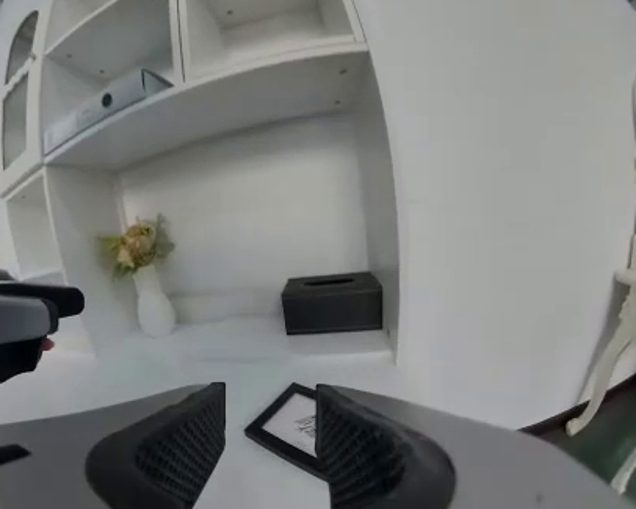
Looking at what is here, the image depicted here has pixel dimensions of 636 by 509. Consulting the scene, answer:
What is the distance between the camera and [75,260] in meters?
0.39

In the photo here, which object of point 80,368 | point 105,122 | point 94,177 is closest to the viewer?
point 105,122

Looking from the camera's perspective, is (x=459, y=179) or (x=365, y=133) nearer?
(x=459, y=179)

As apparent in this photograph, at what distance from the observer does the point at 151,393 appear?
0.32m

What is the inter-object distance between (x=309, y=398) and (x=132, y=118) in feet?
1.88

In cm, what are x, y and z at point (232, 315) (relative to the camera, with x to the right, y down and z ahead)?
(-23.7, 17.2, 61.9)

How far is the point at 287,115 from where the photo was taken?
0.51 meters

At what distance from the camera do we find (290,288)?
0.51m

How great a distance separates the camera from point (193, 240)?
594mm

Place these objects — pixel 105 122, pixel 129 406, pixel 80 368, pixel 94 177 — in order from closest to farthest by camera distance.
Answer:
pixel 129 406 → pixel 105 122 → pixel 80 368 → pixel 94 177

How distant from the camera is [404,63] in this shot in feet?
1.00

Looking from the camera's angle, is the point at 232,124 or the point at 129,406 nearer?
the point at 129,406

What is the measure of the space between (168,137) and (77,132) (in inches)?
8.03

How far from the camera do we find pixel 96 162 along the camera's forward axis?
1.408 ft

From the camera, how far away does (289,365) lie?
1.341 feet

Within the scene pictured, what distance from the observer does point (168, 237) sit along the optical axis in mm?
593

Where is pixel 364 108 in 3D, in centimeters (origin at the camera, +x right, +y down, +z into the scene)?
(9.0, -26.4, 40.2)

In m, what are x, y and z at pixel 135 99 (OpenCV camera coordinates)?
(-0.300, -0.278, 0.295)

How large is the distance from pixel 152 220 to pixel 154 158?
0.18 meters

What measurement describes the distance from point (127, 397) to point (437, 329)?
57.1cm

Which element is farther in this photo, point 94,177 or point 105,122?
point 94,177

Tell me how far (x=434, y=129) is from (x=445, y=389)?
0.44 m

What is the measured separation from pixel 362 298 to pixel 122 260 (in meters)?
0.57
